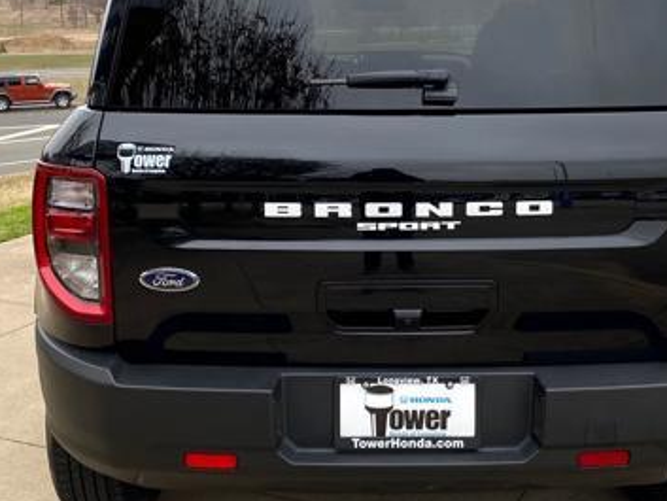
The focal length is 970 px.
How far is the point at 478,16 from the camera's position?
2.39 metres

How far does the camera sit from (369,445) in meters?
2.31

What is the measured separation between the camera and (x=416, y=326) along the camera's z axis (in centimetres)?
227

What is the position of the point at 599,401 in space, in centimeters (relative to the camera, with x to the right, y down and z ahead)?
(62, 35, 224)

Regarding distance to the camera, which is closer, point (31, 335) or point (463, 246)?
point (463, 246)

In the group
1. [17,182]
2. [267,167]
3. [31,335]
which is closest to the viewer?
[267,167]

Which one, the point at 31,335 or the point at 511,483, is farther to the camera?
the point at 31,335

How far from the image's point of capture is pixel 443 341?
2.28 m

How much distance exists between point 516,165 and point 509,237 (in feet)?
0.55

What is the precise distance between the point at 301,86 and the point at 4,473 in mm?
2060

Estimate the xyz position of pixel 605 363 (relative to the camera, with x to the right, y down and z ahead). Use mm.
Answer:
(648, 270, 2297)

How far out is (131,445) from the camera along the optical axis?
2.36 meters

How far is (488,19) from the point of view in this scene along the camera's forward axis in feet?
7.77

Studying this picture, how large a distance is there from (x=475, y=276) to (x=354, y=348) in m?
0.33

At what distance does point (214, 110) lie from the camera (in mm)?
2282

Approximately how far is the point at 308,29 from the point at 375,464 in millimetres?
1045

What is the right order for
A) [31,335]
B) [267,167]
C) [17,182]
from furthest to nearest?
[17,182], [31,335], [267,167]

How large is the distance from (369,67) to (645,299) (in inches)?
33.7

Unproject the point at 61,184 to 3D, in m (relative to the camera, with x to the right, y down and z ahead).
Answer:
(-0.64, -0.16, 2.33)

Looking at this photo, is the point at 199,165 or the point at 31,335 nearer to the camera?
the point at 199,165

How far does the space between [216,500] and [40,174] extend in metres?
1.42

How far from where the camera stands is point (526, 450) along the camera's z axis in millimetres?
2282

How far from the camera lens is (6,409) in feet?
13.5
